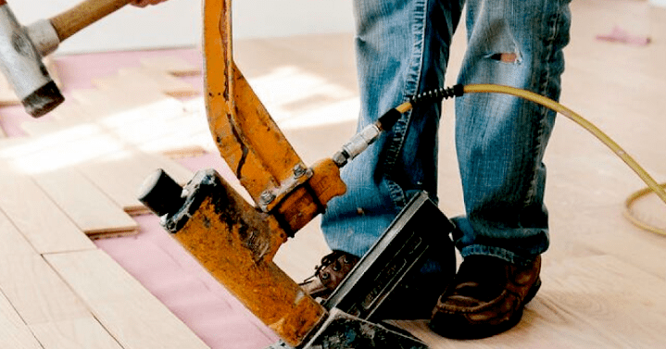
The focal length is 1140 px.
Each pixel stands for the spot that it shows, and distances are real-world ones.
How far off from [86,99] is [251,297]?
1606mm

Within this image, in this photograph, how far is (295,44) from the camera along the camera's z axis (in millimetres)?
3566

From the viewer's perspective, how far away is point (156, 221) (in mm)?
2026

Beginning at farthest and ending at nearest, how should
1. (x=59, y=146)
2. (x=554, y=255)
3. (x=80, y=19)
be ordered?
(x=59, y=146) > (x=554, y=255) > (x=80, y=19)

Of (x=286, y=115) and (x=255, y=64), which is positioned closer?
(x=286, y=115)

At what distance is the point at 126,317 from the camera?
1598 millimetres

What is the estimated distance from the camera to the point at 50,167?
230 cm

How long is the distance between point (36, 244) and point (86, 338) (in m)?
0.39

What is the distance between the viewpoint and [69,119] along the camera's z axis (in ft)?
8.75

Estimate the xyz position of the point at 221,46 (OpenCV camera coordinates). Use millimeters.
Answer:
(-131, -151, 1338)

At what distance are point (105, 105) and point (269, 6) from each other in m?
1.03

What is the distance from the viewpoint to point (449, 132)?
2.54 meters

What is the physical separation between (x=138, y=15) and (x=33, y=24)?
2.25 m

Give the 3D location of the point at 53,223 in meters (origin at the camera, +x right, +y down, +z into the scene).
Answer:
(-0.49, 0.09, 1.98)

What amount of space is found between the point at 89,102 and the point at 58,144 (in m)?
0.38

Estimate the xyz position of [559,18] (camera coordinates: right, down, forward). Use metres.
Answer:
(0.29, -0.20, 1.48)

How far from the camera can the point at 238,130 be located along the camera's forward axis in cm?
136

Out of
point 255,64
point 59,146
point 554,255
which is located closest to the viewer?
point 554,255

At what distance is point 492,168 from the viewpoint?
1529mm

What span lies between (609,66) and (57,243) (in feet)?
6.19

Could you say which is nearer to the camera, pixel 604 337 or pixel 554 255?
pixel 604 337

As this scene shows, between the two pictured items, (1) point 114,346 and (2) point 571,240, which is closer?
(1) point 114,346

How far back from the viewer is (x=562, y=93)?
9.45 ft
